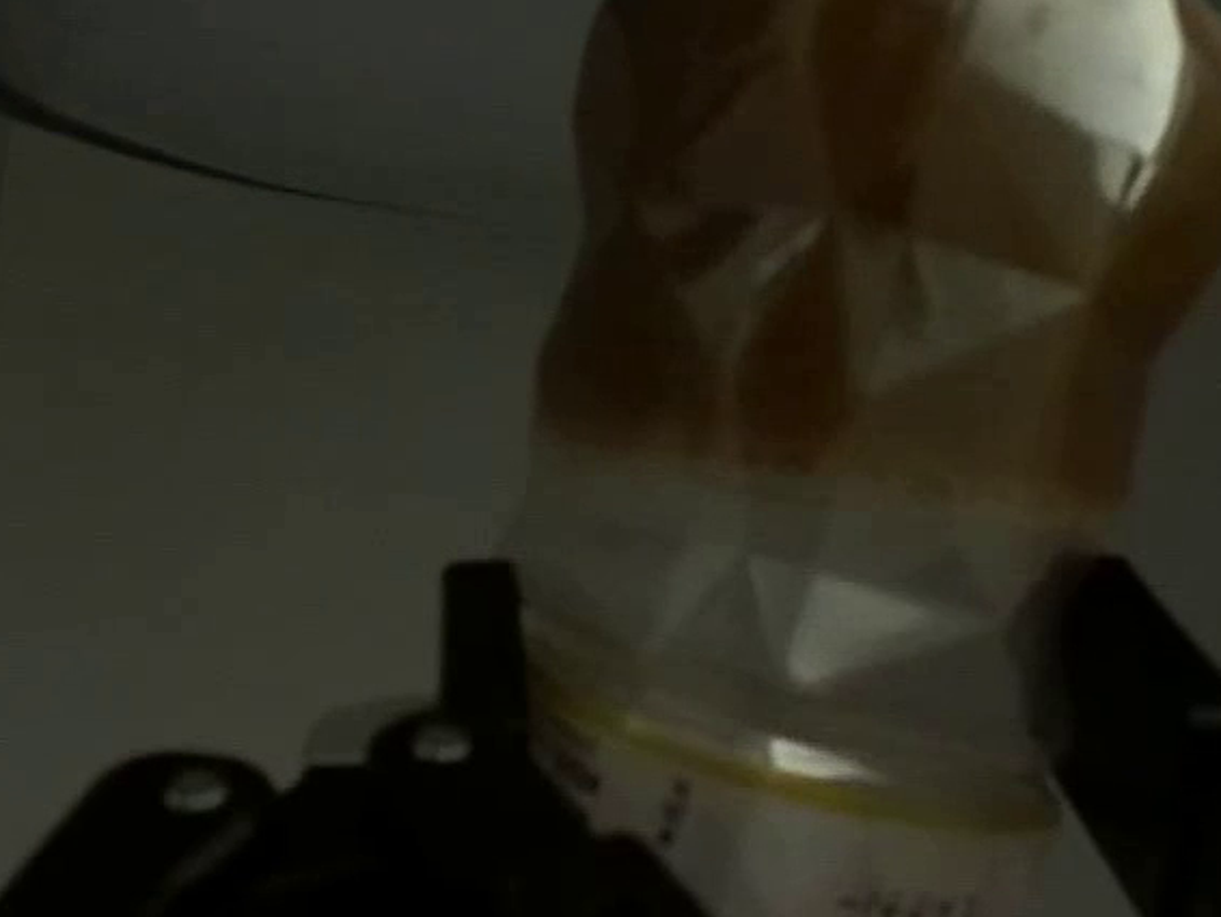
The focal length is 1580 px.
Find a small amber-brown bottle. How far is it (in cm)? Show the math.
Position in the image: (902, 195)
Edge pixels: (553, 321), (1122, 497)
Size in pixels = sqrt((1122 - 553)**2 + (497 - 321)**2) = 596 px
Physical size ~ 6.1 cm
Depth = focal length * physical size / size in pixels = 1580 * 6.1 / 596 = 16.2 cm
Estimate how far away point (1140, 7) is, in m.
0.15
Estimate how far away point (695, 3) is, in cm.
15.9
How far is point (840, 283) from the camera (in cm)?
14.9
